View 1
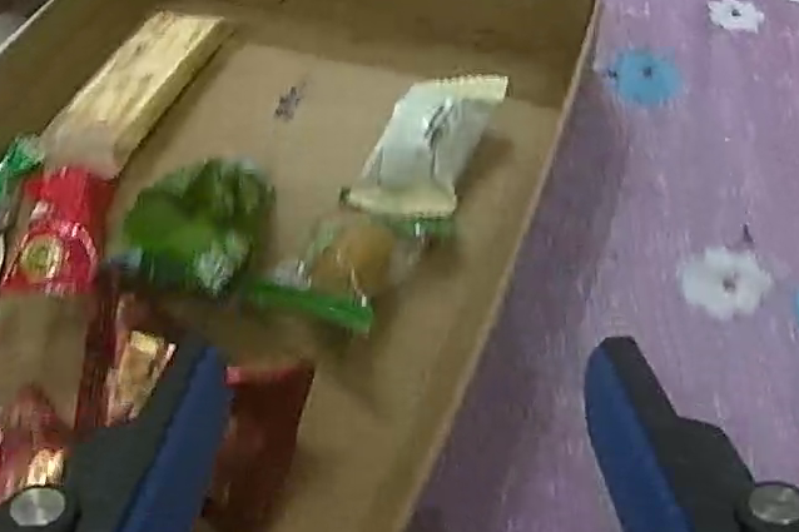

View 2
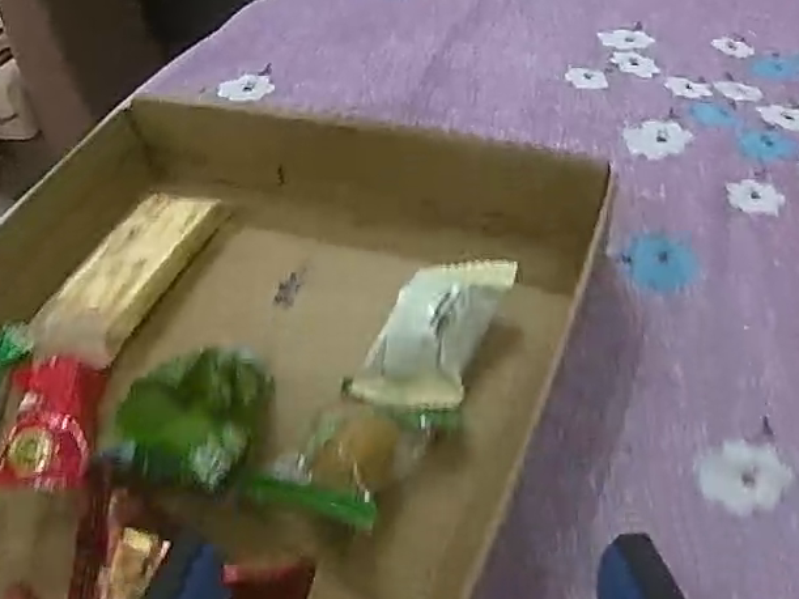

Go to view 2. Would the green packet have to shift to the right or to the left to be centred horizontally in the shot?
Right
